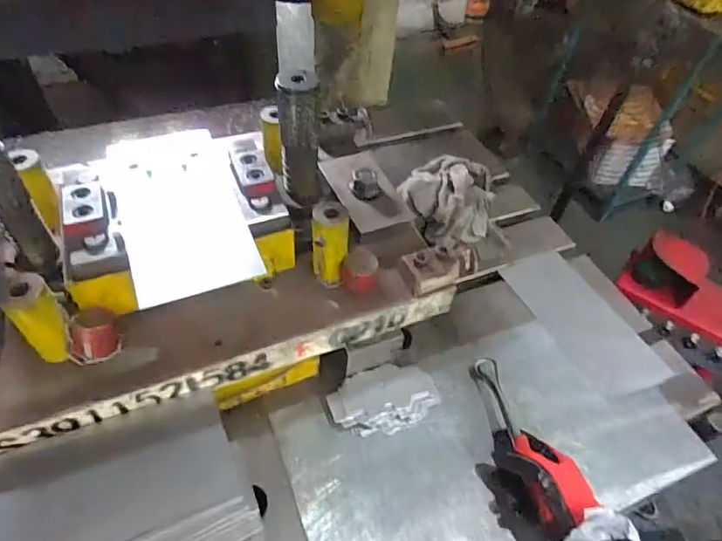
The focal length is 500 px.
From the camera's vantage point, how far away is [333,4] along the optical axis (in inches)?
14.41

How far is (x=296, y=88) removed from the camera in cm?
50.9

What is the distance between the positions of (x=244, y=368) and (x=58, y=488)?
7.89 inches

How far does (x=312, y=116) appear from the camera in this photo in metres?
0.535

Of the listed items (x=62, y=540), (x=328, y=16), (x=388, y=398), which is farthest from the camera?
(x=388, y=398)

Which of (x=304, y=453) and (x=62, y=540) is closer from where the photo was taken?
(x=62, y=540)

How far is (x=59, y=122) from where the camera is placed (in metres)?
2.147

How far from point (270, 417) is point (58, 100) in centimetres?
209.2

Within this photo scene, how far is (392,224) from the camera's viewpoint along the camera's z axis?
2.096 ft

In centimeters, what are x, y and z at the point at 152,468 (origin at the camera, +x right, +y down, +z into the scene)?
(-22.1, 20.9, 52.5)

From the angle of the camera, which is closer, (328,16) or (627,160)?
(328,16)

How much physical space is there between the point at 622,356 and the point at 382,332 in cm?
36.5

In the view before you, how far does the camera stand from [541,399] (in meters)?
0.665

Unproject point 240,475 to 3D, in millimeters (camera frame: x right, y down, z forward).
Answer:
(-139, 236, 572)

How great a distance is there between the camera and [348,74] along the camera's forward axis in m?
1.029

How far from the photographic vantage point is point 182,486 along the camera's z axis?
1.765 feet

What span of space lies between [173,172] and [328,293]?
23.4 centimetres

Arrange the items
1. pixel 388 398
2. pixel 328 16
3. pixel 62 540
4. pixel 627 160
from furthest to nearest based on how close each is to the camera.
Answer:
pixel 627 160
pixel 388 398
pixel 62 540
pixel 328 16

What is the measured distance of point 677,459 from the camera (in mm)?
624

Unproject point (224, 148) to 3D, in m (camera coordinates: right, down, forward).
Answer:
(-0.172, -0.154, 0.628)

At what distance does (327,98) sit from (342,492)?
800 millimetres

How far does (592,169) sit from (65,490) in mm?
2409

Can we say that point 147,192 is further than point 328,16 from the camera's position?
Yes
